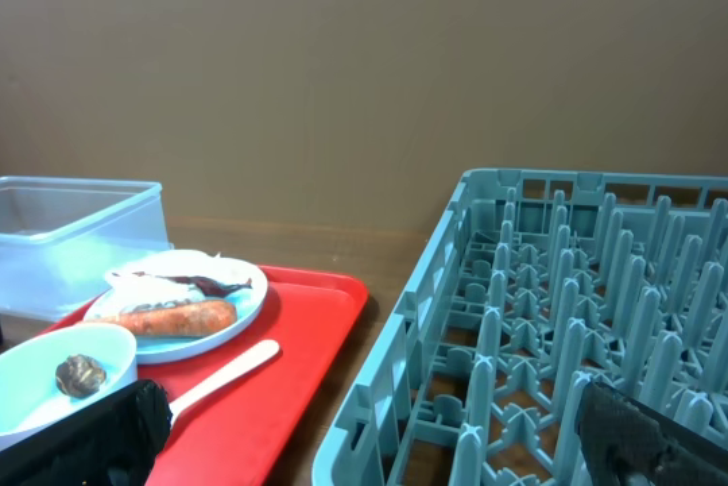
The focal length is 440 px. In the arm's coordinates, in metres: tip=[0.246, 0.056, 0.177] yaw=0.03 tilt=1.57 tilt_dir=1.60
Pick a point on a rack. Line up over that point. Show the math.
Rack: at (591, 336)
Spot straight below the gripper: below the picture
Gap right in the picture ≈ 0.176 m
Gap up in the picture ≈ 0.227 m
Picture right, in the arm's axes = (cos(yaw), sin(yaw)) = (cos(0.03), sin(0.03)) = (1.000, 0.030)
Picture up, in the arm's axes = (-sin(yaw), cos(yaw)) = (-0.030, 1.000)
Move = gap right × picture right + gap up × picture up = 0.176 × (1.000, 0.030) + 0.227 × (-0.030, 1.000) = (0.169, 0.232) m
Target = tip + move = (0.246, 0.056) + (0.169, 0.232) = (0.415, 0.288) m
Distance to move = √(0.169² + 0.232²) = 0.287 m
Lined up before the move (within 0.02 m)? 0.287 ≥ 0.02, so no
